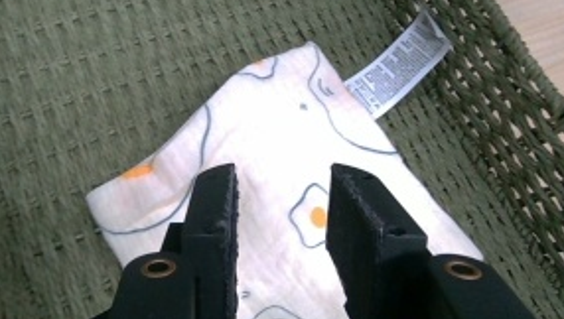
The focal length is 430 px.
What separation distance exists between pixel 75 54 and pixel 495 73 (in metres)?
0.229

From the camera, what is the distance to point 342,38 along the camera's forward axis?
27.6 centimetres

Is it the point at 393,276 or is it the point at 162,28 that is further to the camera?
the point at 162,28

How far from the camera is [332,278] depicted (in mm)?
202

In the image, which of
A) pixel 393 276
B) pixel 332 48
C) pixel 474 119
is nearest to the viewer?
pixel 393 276

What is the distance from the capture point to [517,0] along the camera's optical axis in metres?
0.321

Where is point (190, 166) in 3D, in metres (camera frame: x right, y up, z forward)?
(-0.044, -0.003, 0.201)

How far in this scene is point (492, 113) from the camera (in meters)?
0.240

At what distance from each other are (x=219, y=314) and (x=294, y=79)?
0.556ft

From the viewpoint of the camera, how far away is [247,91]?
0.214m

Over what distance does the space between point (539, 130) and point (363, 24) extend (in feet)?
0.401

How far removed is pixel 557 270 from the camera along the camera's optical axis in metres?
0.237

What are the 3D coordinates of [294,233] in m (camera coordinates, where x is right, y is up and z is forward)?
(0.006, -0.035, 0.204)

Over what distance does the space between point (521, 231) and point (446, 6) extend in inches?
5.15

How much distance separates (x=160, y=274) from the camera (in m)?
0.067

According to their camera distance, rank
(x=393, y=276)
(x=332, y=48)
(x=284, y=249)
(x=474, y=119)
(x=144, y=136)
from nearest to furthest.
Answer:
(x=393, y=276), (x=284, y=249), (x=144, y=136), (x=474, y=119), (x=332, y=48)

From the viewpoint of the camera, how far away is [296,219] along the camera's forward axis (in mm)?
205

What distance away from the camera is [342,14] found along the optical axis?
28.3 centimetres

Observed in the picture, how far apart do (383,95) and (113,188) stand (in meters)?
0.163

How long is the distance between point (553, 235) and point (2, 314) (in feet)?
0.861

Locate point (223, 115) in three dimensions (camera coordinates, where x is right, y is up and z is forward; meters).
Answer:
(-0.029, 0.021, 0.206)

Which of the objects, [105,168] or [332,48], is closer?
[105,168]

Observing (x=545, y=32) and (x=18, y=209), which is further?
(x=545, y=32)
